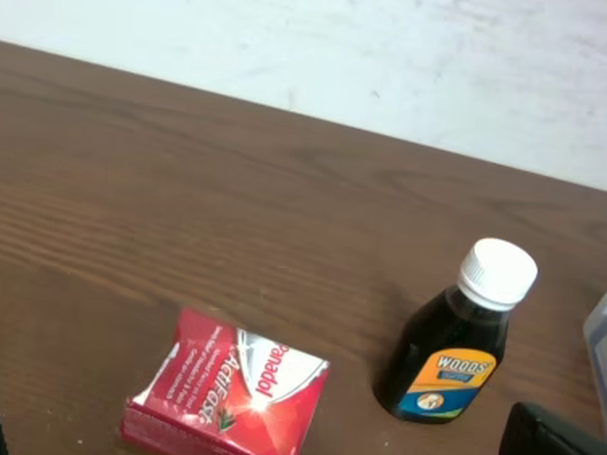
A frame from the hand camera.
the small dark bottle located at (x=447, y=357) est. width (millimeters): 45
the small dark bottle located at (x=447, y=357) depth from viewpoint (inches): 10
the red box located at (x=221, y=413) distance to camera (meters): 0.24
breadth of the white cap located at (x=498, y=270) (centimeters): 3
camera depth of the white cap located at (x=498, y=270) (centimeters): 23
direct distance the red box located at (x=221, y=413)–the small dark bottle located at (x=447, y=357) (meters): 0.12
